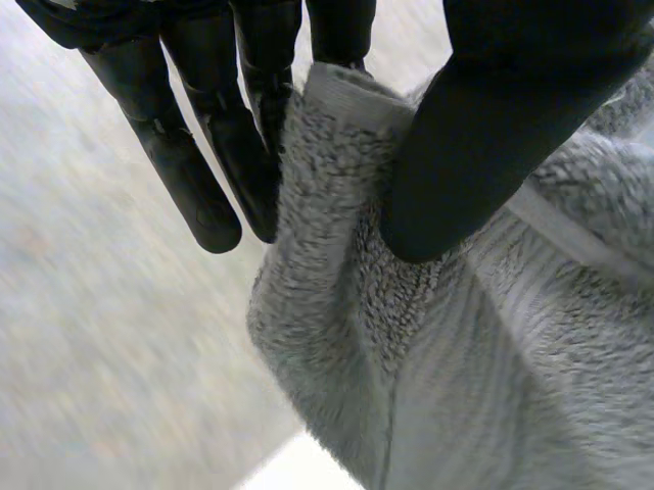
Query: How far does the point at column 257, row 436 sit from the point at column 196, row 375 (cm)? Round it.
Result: 12
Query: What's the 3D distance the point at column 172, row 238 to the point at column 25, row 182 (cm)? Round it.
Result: 18
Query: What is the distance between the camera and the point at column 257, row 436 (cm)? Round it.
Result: 54
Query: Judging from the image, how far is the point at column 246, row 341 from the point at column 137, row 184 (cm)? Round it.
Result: 25
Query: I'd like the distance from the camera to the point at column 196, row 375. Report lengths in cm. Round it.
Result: 52
